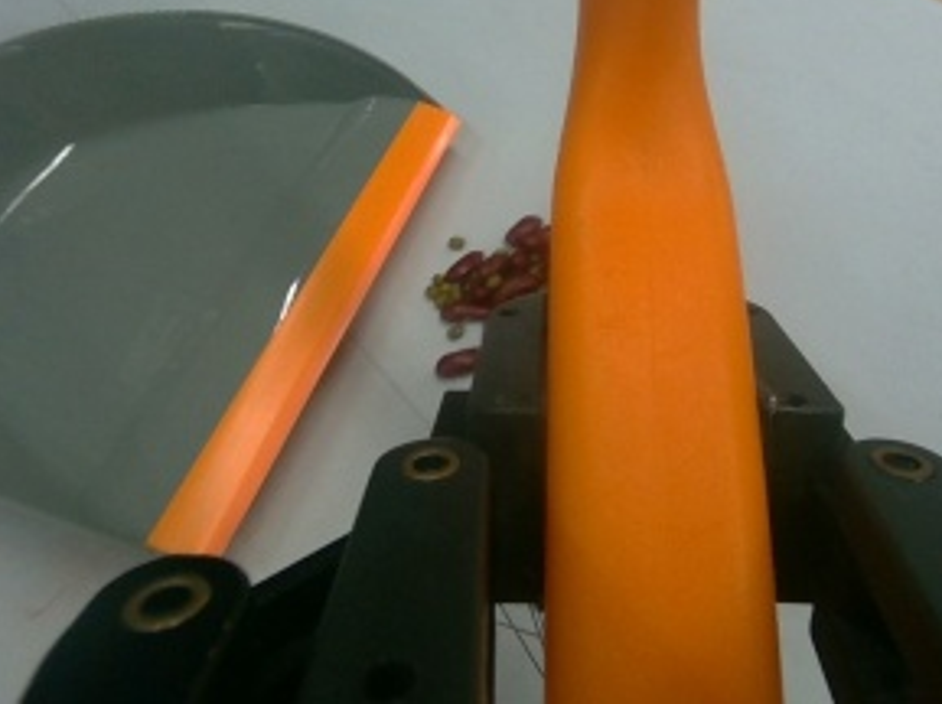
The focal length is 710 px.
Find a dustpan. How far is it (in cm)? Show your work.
Location: (151, 174)
Endpoints: (7, 493), (198, 15)
Size in pixels = √((198 - 7)² + (493 - 15)²) = 515 px
Real size ≈ 17.7 cm
Distance = focal length · real size / size in pixels = 710 · 17.7 / 515 = 24.4 cm
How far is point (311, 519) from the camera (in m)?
0.193
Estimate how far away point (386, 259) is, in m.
0.245
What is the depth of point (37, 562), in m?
0.188
